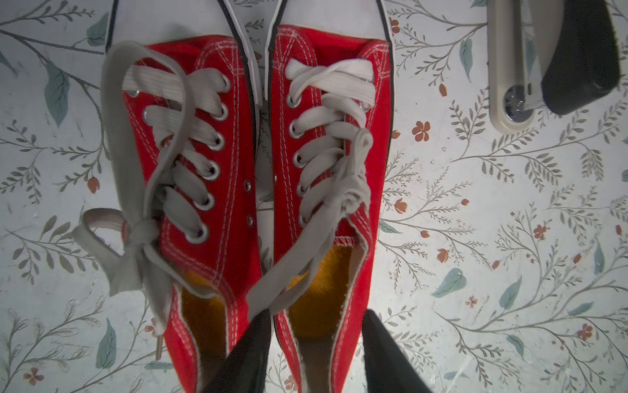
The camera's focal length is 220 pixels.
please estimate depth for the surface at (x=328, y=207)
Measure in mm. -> Roughly 94 mm.
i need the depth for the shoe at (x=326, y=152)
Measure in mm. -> The camera is 112 mm from the shoe at (x=326, y=152).
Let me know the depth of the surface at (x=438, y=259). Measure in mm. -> Somewhere near 189 mm.
